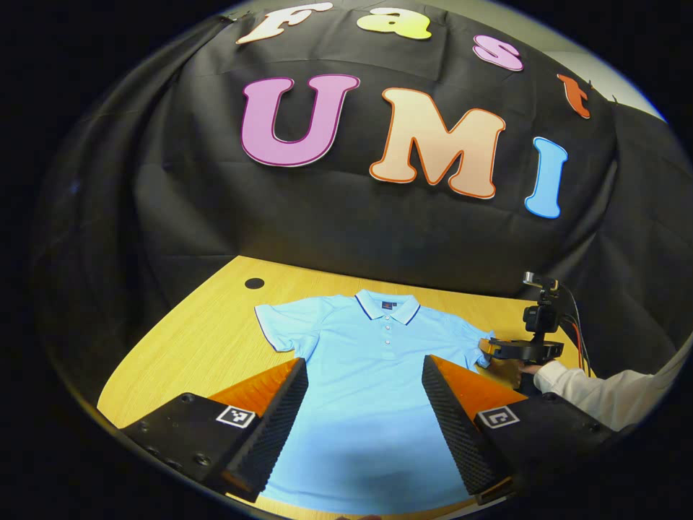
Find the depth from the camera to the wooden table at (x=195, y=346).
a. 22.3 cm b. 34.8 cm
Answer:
b
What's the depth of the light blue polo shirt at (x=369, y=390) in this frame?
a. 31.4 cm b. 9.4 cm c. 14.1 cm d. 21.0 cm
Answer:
a
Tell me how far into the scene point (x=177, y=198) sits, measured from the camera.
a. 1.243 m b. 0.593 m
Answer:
b
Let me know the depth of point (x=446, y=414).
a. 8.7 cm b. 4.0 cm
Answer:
a
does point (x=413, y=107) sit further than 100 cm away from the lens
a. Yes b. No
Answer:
b
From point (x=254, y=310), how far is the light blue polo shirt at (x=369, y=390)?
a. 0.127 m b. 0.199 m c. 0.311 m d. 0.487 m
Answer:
c
